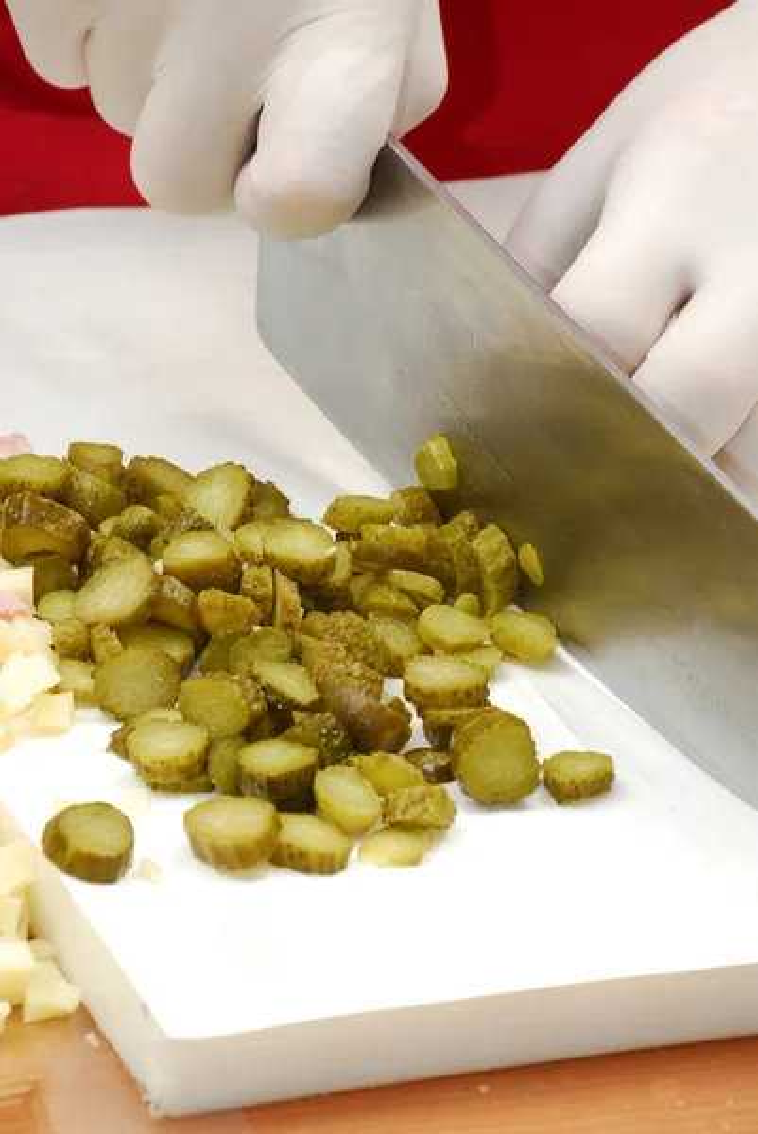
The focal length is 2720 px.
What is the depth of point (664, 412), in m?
0.62
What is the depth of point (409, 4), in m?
0.67
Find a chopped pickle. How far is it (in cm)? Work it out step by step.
Pixel: (233, 832)
Endpoints: (184, 828), (278, 836)
Apparent size = sqrt((278 - 184)^2 + (836 - 828)^2) = 94 px
Actual size: about 1.9 cm
Depth = focal length * actual size / apparent size = 2720 * 1.9 / 94 = 55.0 cm
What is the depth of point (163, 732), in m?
0.57
